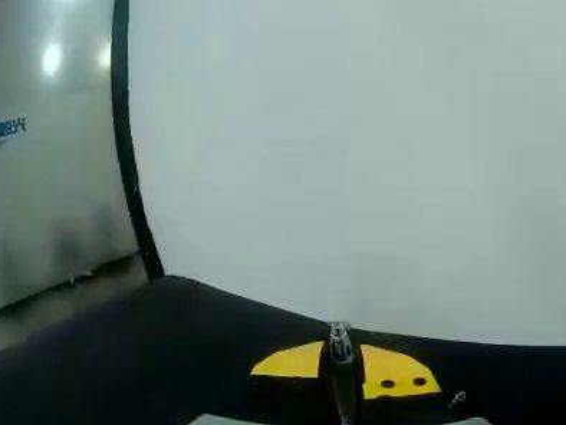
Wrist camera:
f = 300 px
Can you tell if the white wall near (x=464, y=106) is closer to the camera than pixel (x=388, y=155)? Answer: yes
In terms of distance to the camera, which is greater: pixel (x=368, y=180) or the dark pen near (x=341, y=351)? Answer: pixel (x=368, y=180)
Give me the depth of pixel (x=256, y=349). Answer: 41.1 cm
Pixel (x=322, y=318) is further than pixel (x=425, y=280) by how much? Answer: 13.5 cm
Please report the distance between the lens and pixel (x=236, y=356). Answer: 40.1 cm
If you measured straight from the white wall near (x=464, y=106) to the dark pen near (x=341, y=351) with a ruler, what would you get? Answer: 25.7 cm
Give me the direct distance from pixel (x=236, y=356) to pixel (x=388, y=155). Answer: 33.8 cm
